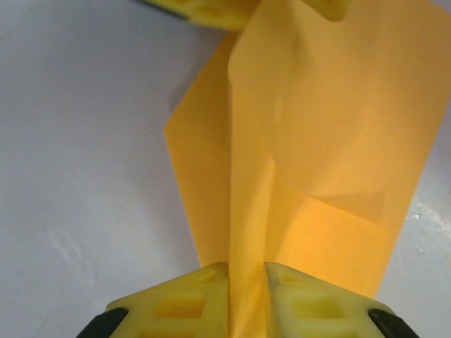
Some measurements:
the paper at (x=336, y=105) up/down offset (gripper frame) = up by 4.0 centimetres
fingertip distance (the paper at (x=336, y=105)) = 7.6 centimetres
